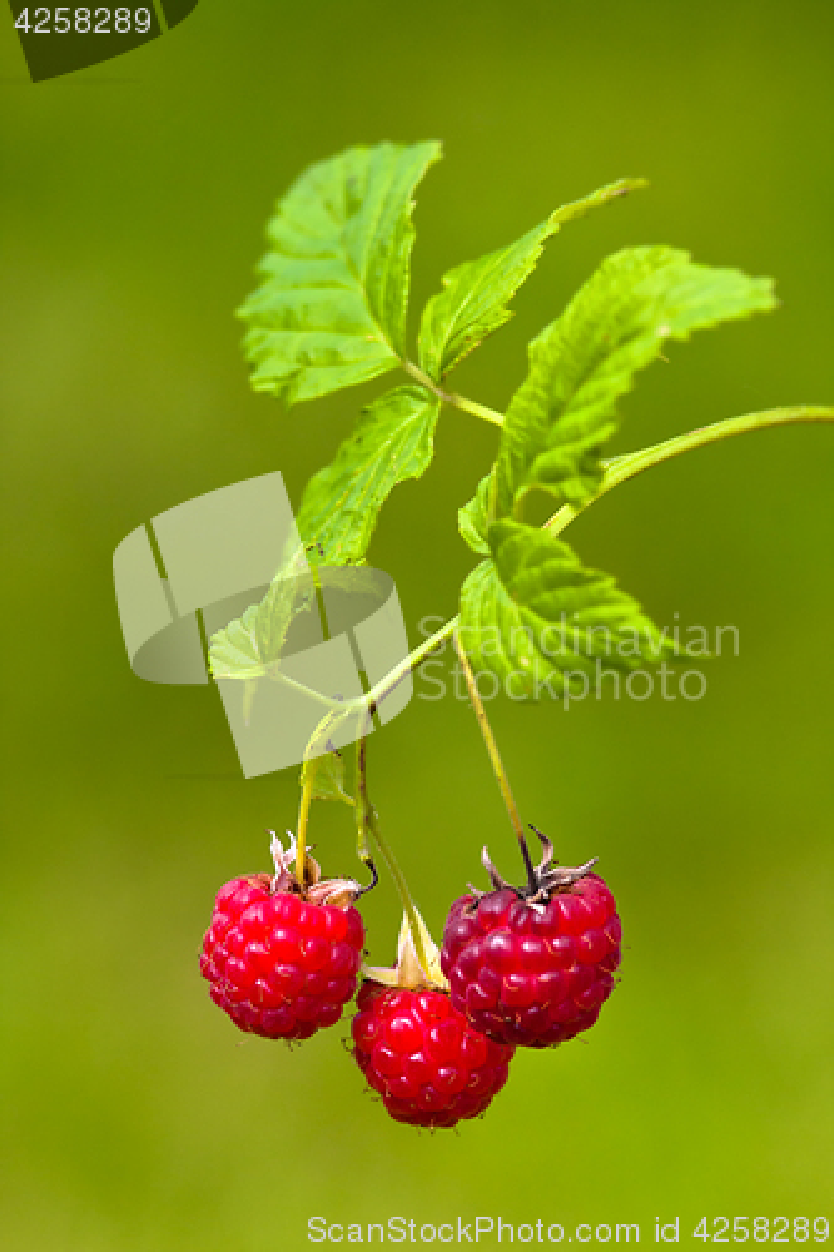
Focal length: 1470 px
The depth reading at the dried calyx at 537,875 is 143 mm.
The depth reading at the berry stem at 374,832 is 143 mm.
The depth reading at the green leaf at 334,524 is 141 mm.
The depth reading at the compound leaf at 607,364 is 119 mm.
